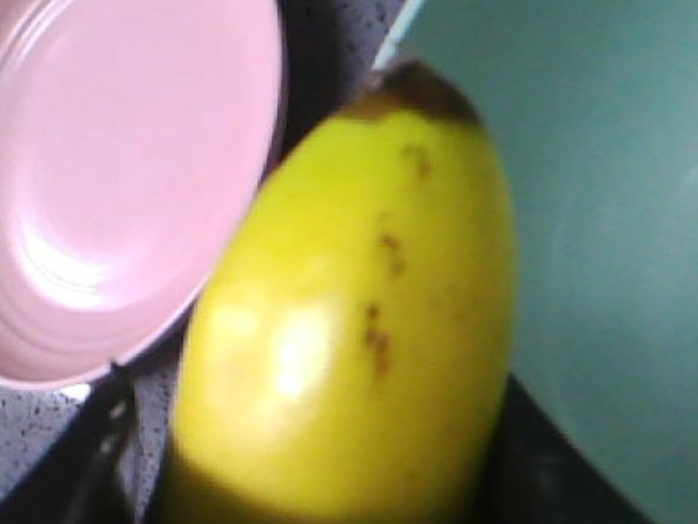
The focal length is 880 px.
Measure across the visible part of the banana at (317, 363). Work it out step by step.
Actual size ~ 3.3 cm
Edges: (188, 336), (500, 403)
Apparent size = sqrt((500 - 188)**2 + (403 - 336)**2) = 319 px
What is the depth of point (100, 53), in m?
0.373
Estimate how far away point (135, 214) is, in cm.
34.2
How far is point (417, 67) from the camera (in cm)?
10.0
